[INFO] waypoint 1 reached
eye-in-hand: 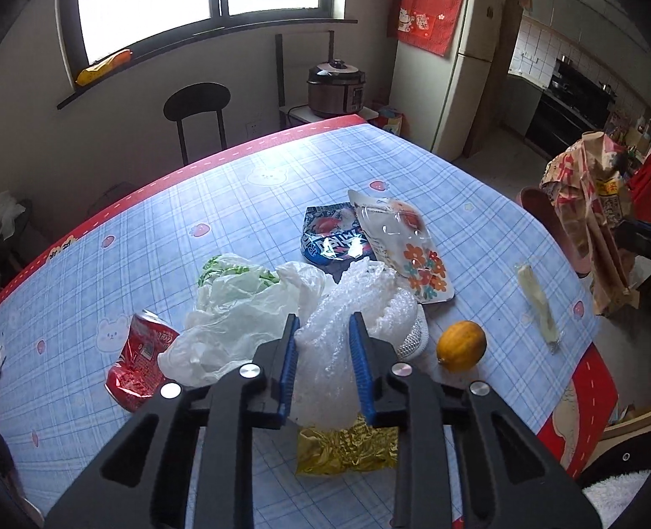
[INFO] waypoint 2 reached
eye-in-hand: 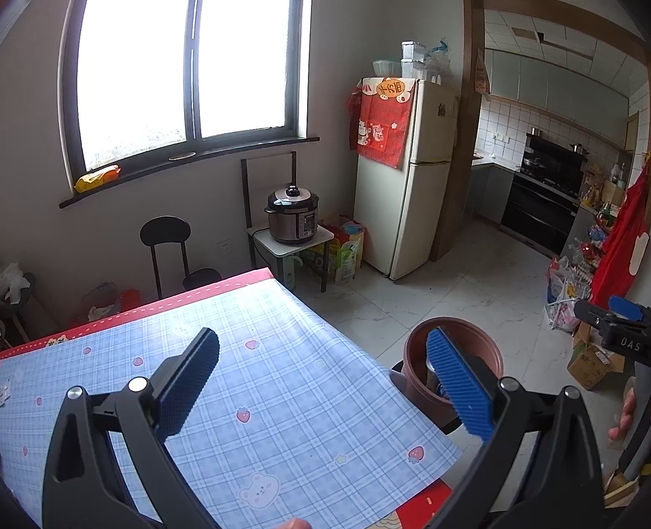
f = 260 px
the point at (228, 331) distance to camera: 53 cm
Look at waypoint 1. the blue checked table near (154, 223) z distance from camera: 33 cm
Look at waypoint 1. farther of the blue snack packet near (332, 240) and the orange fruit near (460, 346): the blue snack packet
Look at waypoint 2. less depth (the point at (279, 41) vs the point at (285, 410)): the point at (285, 410)
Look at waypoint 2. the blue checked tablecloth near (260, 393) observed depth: 42 cm
